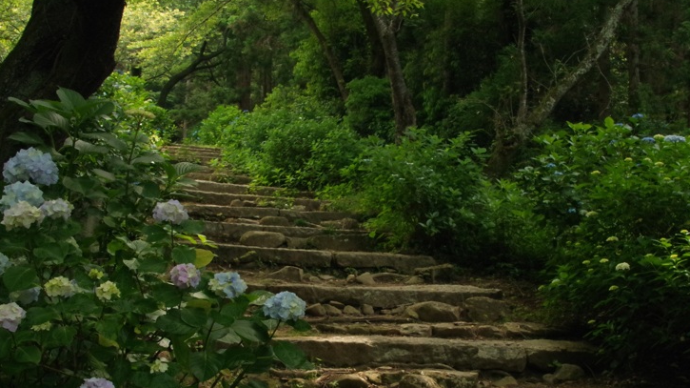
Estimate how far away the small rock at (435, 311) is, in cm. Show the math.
Edges: (404, 312), (459, 312)
Actual span ≈ 39.9 cm
Apparent span = 459 - 404 = 55 px
Focal length ≈ 750 px
Depth = focal length * actual span / apparent span = 750 * 39.9 / 55 = 544.1 cm
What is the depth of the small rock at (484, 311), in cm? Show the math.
Edges: (462, 309), (507, 309)
Actual span ≈ 32.7 cm
Apparent span = 507 - 462 = 45 px
Depth = focal length * actual span / apparent span = 750 * 32.7 / 45 = 545.0 cm
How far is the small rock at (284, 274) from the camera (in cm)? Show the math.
Edges: (269, 275), (303, 277)
Actual span ≈ 28.1 cm
Apparent span = sqrt((303 - 269)^2 + (277 - 275)^2) = 34 px
Depth = focal length * actual span / apparent span = 750 * 28.1 / 34 = 619.9 cm
